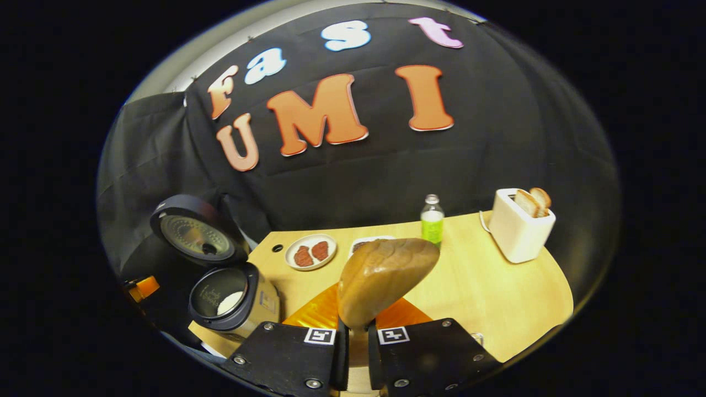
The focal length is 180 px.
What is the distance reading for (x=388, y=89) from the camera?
0.504 meters

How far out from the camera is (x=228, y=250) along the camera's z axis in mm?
313

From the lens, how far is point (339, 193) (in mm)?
739

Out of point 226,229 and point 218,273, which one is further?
point 218,273

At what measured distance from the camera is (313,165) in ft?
2.296

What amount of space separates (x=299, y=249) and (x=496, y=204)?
737 millimetres

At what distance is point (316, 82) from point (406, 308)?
29.93 inches

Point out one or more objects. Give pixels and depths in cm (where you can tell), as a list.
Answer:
- bottle (432, 223): 42.6 cm
- toaster (518, 226)
- wooden table (485, 286): 29.1 cm
- open rice cooker (234, 300)

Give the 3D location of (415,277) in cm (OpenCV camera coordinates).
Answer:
(2.7, 3.8, 6.9)

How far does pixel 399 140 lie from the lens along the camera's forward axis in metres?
0.591

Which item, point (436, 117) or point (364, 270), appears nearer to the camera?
point (364, 270)

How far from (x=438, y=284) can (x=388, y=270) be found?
1.338ft

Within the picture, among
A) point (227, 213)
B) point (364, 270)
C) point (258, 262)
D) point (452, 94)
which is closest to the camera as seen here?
point (364, 270)

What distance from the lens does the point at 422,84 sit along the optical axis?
1.541 feet

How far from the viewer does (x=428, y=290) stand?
357 millimetres

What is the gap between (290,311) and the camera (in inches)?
14.69

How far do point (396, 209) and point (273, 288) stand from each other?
0.562 metres

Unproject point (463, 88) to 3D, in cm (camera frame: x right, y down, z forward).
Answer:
(41.7, -49.2, 43.5)
